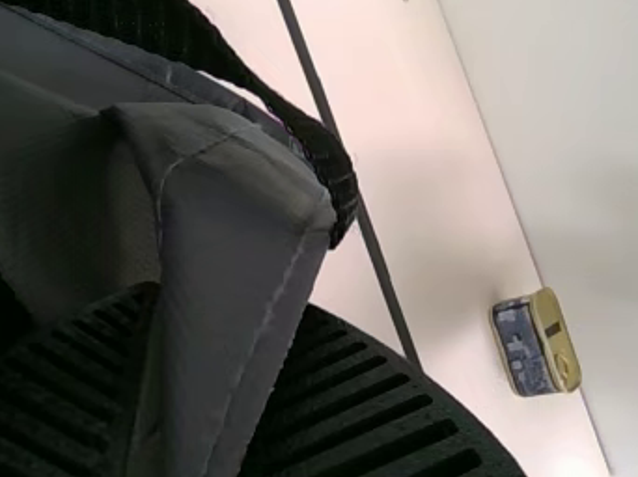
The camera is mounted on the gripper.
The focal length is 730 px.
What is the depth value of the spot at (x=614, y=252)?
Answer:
Maybe 81.2 cm.
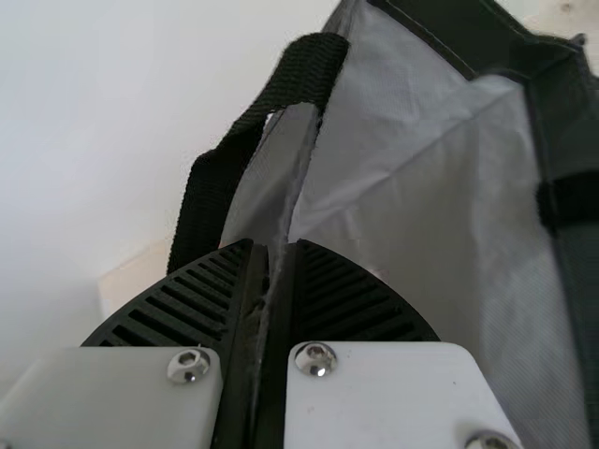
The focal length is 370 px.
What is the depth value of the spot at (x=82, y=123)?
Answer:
Maybe 39.4 cm.
